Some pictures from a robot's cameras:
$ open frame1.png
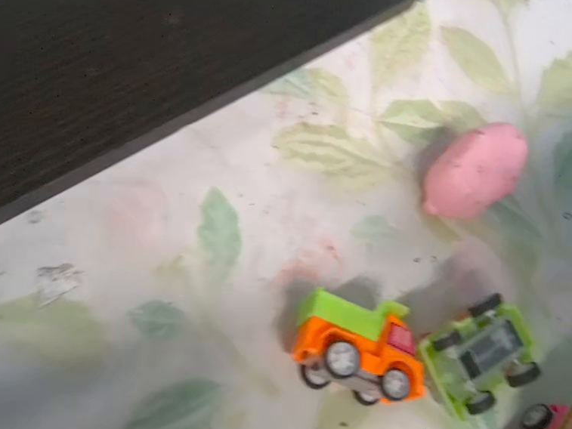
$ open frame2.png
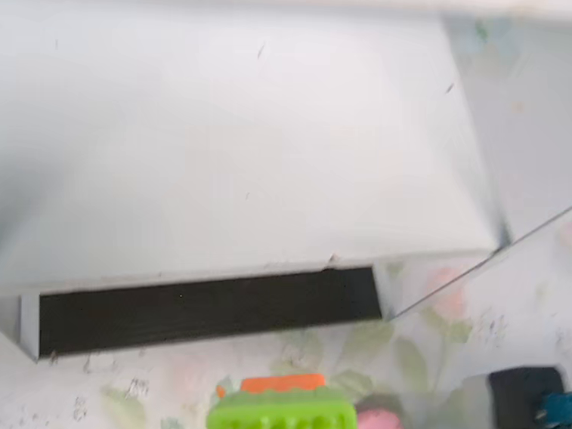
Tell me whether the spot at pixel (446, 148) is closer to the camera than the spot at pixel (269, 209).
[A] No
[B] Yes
[A] No
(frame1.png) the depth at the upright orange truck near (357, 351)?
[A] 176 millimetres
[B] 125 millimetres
[A] 176 millimetres
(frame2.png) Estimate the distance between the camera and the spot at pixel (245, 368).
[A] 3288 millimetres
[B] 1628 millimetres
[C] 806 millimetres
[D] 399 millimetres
[D] 399 millimetres
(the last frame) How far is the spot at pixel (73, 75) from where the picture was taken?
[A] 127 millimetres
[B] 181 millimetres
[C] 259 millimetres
[C] 259 millimetres
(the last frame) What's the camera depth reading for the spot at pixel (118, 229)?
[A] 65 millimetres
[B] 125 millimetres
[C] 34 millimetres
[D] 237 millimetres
[D] 237 millimetres
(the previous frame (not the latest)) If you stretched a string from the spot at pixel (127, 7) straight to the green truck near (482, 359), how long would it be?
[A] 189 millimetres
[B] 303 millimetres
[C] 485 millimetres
[A] 189 millimetres
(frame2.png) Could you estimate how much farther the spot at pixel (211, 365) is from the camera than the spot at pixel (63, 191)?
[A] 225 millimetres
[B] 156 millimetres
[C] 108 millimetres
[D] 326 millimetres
[B] 156 millimetres
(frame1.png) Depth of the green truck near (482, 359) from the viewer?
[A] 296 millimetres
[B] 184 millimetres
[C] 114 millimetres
[B] 184 millimetres
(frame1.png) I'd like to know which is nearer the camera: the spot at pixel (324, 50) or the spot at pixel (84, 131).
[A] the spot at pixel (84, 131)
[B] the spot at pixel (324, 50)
[A] the spot at pixel (84, 131)
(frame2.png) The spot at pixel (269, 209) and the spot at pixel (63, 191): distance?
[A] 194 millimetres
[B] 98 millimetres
[B] 98 millimetres
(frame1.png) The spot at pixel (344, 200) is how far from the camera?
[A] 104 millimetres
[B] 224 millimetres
[B] 224 millimetres
